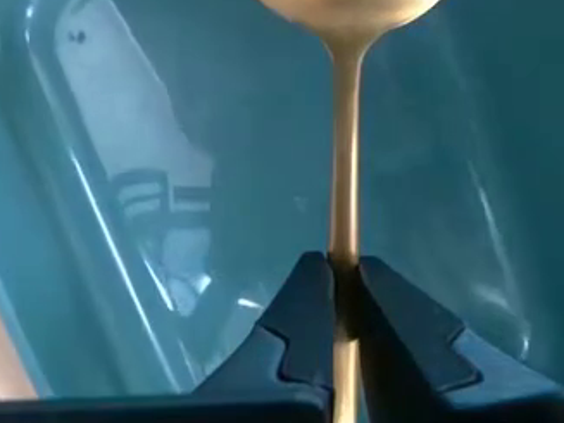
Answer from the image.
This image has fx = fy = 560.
Of the two, the point at (245,375) and the point at (563,230), the farther is the point at (563,230).
The straight-line distance between the point at (245,375) and the point at (302,332) is 13 mm.
The point at (563,230) lies at a distance from the point at (66,214) of about 141 mm.
The point at (131,94) and the point at (433,59) sit about 90 mm from each other.
The depth at the point at (131,94) is 162 mm.
The distance from the camera to the point at (126,61) comes out to 160 mm.
